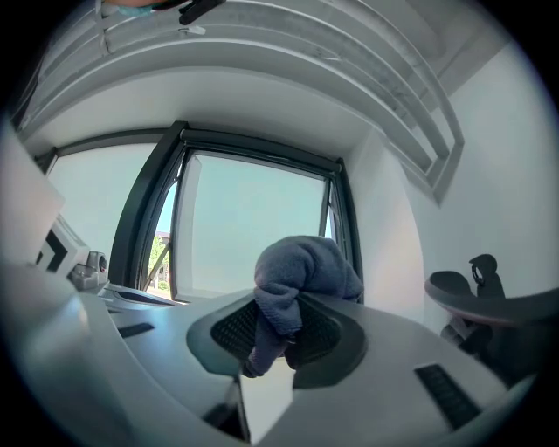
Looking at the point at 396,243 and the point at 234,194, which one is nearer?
the point at 396,243

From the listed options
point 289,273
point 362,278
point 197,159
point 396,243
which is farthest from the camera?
point 197,159

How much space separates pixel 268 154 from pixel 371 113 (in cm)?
59.5

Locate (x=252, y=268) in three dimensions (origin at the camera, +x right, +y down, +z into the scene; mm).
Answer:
(-143, 233, 656)

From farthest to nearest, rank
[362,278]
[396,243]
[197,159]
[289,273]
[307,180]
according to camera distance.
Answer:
[307,180]
[197,159]
[362,278]
[396,243]
[289,273]

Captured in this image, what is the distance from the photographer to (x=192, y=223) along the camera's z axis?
1.877ft

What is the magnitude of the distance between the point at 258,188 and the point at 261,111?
0.365 m

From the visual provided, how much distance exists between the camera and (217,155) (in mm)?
584

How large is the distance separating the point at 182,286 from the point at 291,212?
2.308 feet

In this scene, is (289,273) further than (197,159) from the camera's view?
No

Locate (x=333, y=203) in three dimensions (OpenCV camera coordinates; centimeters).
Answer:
(29.1, -10.9, 69.4)

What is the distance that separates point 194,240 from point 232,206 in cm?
25.4

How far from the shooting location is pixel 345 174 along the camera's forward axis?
2.148 ft

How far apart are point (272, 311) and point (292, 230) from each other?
651 mm

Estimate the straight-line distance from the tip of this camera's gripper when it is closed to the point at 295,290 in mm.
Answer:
32

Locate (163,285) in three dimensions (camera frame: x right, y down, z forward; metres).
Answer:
(-0.603, 0.319, 0.513)

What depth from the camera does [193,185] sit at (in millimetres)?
566

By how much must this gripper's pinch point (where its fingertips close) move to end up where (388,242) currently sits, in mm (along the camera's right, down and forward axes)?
(392, 14, 286)

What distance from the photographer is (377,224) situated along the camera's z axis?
0.448m

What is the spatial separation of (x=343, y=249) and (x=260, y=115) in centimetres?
70.9

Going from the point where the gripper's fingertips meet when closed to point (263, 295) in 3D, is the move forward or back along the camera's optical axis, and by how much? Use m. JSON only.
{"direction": "back", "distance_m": 0.031}

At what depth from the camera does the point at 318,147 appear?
2.108ft

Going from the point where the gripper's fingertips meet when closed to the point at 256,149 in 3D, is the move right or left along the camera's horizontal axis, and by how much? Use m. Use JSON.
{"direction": "left", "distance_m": 0.102}

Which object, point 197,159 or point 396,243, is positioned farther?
point 197,159

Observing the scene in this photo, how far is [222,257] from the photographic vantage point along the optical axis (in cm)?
61.4

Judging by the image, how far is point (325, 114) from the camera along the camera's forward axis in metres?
0.466

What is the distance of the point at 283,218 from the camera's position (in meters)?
0.706
